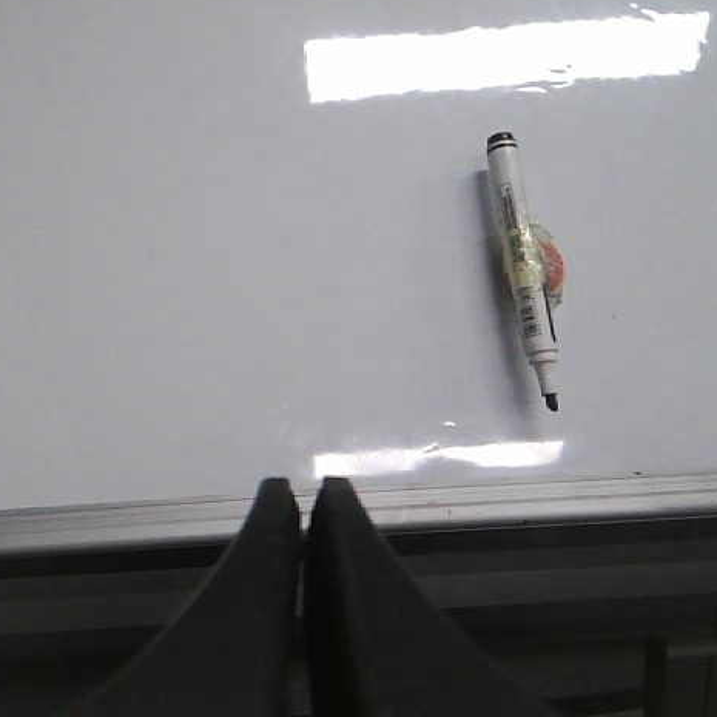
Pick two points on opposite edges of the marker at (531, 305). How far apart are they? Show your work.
True size ≈ 13.7 cm
Endpoints: (501, 132), (550, 409)
Size in the image = sqrt((550 - 501)^2 + (409 - 132)^2) = 281 px
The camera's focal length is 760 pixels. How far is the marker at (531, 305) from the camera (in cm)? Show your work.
Depth = focal length * true size / size in the image = 760 * 13.7 / 281 = 37.1 cm
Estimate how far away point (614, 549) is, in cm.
36.0
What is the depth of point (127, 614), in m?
0.375
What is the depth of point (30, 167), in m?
0.382
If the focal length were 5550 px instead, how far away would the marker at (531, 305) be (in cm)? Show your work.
Depth = focal length * true size / size in the image = 5550 * 13.7 / 281 = 270.6 cm
